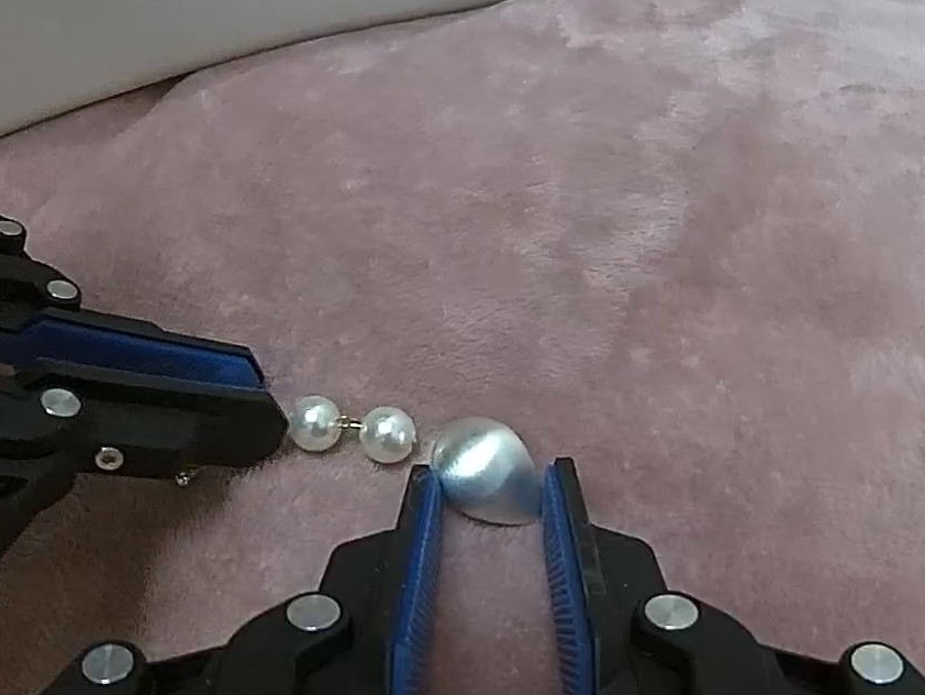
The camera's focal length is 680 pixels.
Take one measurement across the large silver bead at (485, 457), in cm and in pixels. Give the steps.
Actual size ≈ 2.0 cm
Endpoints: (485, 418), (485, 522)
Size in pixels = 522 - 418 = 104 px
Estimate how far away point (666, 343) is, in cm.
13.3
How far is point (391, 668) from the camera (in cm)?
7.3
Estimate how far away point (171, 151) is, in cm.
19.3
